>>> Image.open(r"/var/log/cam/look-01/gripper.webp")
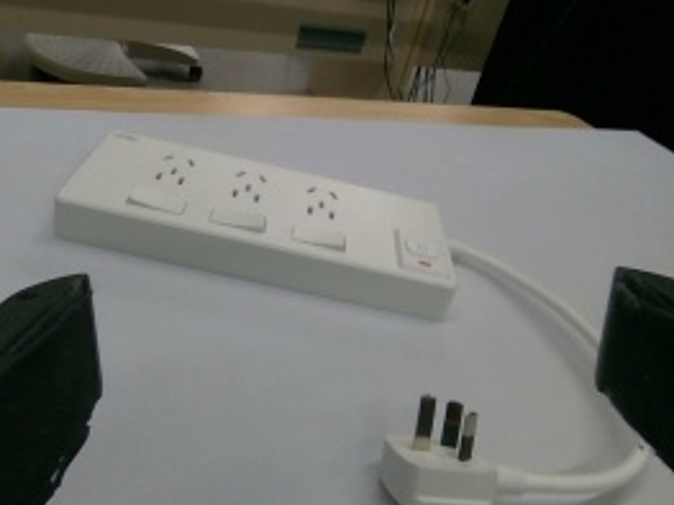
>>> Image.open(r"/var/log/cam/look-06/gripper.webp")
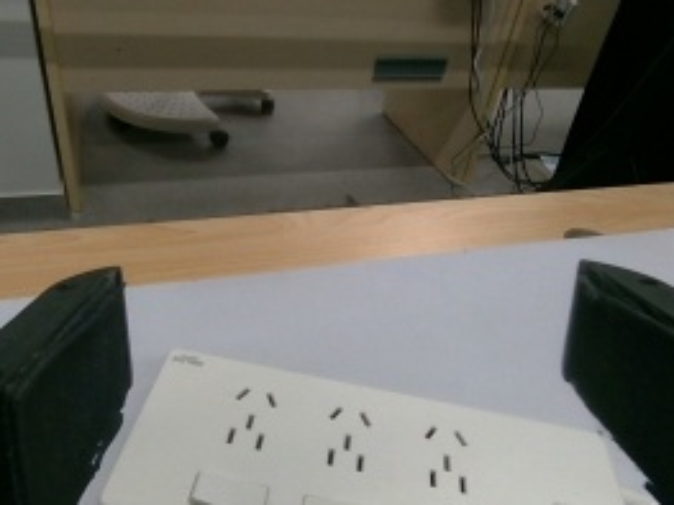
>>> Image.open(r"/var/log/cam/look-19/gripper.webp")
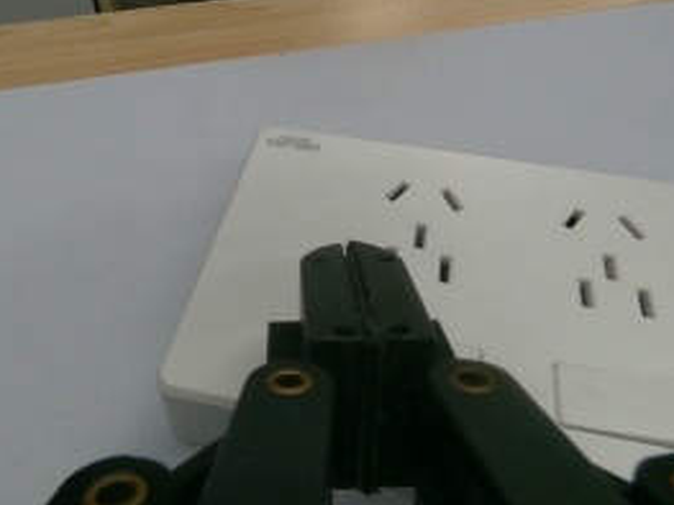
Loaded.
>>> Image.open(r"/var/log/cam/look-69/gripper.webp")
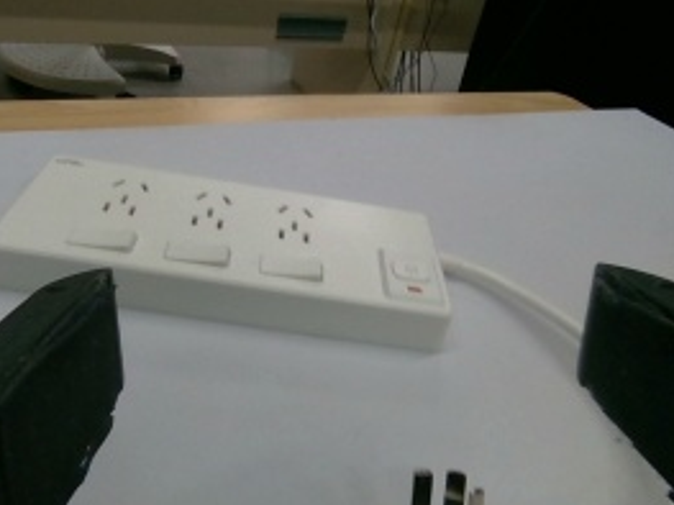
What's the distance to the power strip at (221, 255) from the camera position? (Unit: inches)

10.0 inches

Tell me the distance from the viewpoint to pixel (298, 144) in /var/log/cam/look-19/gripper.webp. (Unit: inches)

6.2 inches

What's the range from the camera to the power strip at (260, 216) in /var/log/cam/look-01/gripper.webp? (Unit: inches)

11.7 inches

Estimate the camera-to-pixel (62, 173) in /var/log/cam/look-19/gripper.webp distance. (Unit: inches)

7.0 inches

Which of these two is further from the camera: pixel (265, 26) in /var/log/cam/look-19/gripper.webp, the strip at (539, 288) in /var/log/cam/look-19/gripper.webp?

Pixel (265, 26) in /var/log/cam/look-19/gripper.webp

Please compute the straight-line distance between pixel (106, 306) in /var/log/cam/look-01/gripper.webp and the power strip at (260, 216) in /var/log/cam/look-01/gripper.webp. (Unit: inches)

3.6 inches

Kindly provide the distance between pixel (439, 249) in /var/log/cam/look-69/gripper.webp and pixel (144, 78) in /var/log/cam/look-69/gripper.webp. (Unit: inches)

74.9 inches

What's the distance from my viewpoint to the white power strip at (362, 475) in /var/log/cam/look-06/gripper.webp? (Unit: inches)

9.2 inches

